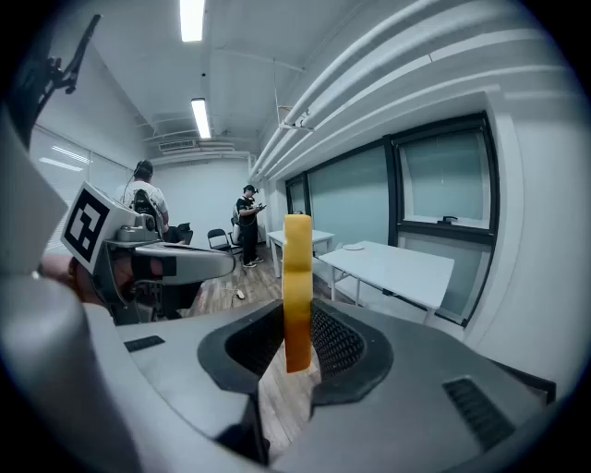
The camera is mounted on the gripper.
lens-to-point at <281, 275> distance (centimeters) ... 228
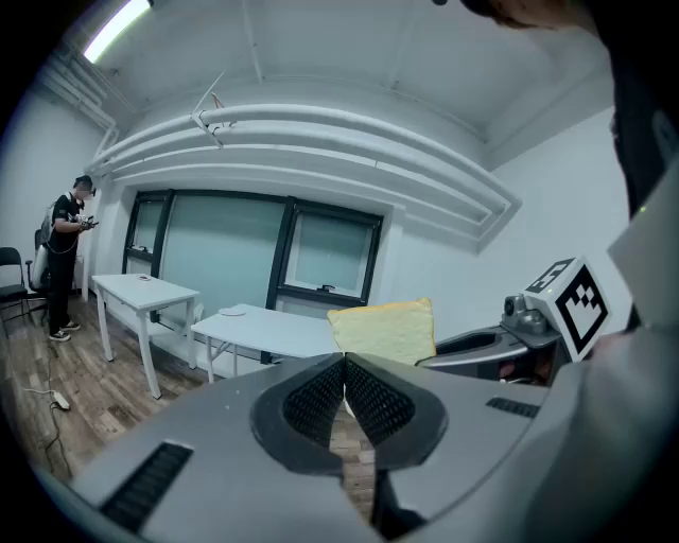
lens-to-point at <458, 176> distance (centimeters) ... 93
